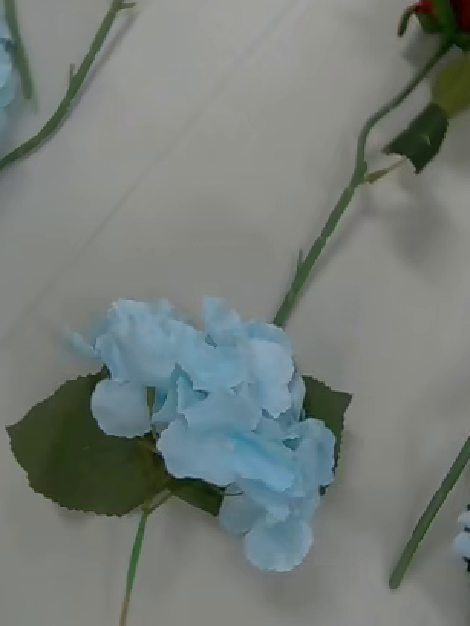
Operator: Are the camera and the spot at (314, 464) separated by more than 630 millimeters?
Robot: nope
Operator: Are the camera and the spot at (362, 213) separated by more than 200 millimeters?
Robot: yep
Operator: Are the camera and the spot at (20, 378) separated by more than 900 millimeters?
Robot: nope
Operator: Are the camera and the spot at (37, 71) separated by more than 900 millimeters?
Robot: nope
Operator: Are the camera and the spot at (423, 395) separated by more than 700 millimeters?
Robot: nope
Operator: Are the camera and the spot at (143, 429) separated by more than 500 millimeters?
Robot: nope
